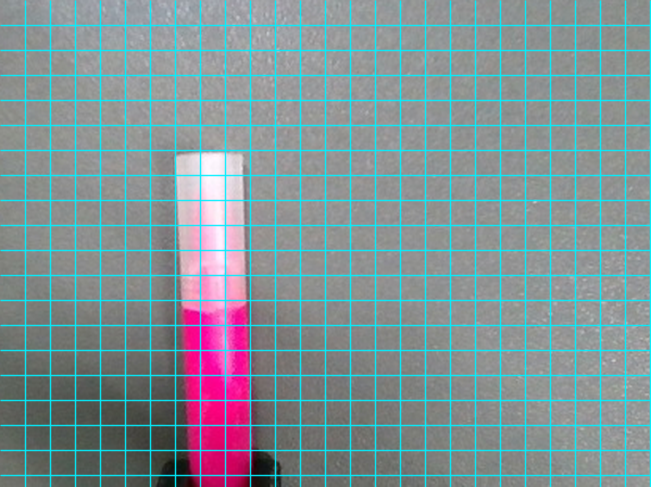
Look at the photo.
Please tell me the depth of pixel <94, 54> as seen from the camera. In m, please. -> around 0.142 m
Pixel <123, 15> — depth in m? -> around 0.142 m
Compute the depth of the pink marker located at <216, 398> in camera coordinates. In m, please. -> around 0.139 m
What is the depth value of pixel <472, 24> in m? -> around 0.151 m
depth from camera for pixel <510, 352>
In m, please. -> around 0.158 m
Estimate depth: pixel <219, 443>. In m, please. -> around 0.139 m
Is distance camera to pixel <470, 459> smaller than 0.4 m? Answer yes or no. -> yes
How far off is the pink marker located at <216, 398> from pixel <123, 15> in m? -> around 0.092 m
